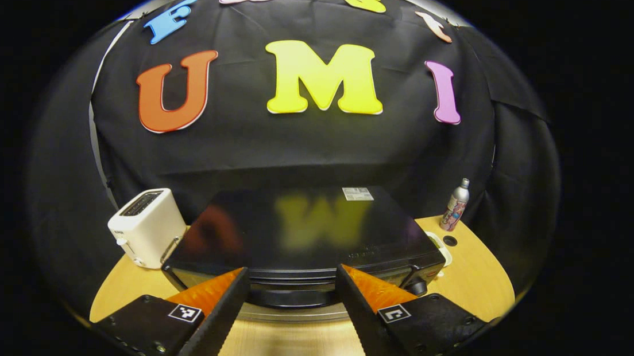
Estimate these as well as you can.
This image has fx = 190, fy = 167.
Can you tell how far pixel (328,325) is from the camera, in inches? 8.0 in.
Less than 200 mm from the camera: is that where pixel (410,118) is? No
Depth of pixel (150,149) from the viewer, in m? It's roughly 0.392 m from the lens.
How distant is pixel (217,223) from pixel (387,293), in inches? Around 8.2 in.
